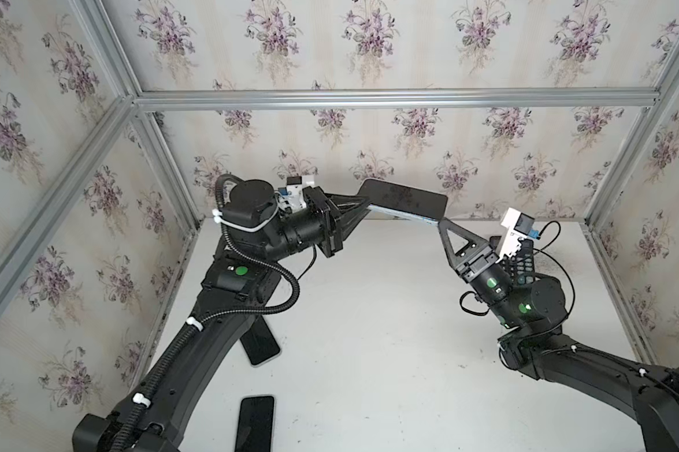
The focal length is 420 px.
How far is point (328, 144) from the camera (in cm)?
112.3
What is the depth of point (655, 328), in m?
1.040
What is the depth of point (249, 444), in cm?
81.9
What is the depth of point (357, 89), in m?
1.020
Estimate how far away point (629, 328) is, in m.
1.038
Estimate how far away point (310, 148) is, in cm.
112.3
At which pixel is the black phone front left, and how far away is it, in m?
(253, 441), 0.820 m
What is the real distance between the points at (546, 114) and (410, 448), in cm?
85.2
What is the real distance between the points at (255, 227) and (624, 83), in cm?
93.2
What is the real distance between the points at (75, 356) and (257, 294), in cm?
50.8
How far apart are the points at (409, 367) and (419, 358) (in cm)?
3.5
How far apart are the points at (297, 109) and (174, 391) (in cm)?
81.4
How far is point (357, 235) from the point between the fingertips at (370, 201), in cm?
6.1
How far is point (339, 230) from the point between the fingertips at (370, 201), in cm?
8.3
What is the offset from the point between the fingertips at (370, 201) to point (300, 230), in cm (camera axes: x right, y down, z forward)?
-9.8, 5.2, -7.3
